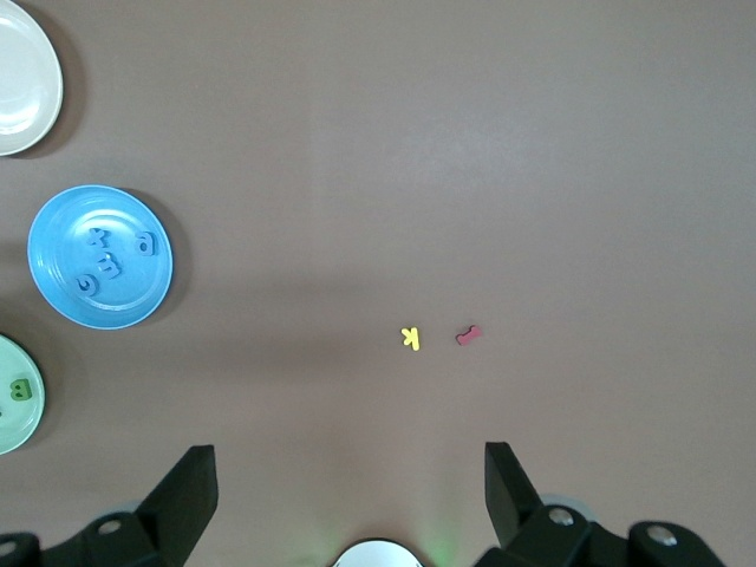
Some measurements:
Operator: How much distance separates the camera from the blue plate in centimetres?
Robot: 62.7
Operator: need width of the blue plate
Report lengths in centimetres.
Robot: 19.8
